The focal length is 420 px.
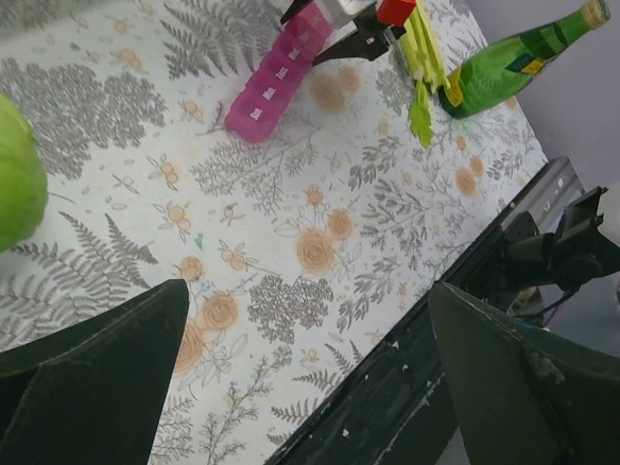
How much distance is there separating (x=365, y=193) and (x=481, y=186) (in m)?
0.209

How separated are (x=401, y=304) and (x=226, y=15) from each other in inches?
12.89

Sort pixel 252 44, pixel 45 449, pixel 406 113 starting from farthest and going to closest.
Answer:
pixel 406 113 > pixel 252 44 > pixel 45 449

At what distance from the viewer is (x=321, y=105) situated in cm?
42.9

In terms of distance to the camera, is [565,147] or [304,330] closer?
[304,330]

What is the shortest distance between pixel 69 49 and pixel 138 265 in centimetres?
16.8

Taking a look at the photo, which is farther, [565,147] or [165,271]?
[565,147]

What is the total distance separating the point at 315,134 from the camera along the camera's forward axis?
416 mm

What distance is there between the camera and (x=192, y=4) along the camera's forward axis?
1.225 feet

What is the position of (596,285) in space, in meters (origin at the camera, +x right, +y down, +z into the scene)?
(0.465, 0.085, 0.665)

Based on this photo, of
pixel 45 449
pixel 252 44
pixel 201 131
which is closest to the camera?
pixel 45 449

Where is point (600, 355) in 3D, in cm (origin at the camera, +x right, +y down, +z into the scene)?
(5.9, 2.5, 8.3)

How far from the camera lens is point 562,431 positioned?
70 millimetres

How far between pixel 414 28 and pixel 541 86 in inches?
11.64

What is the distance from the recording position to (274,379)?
1.086ft

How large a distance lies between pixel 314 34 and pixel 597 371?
0.405 metres

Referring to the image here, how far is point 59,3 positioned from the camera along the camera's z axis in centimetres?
31.0

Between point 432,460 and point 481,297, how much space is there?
0.192m

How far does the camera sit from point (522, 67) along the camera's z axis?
0.464 metres

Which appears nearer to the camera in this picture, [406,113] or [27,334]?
[27,334]

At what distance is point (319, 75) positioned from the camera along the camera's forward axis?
43.7 centimetres

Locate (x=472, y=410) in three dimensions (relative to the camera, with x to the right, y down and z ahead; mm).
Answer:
(44, 48, 109)

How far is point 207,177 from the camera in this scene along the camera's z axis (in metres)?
0.342
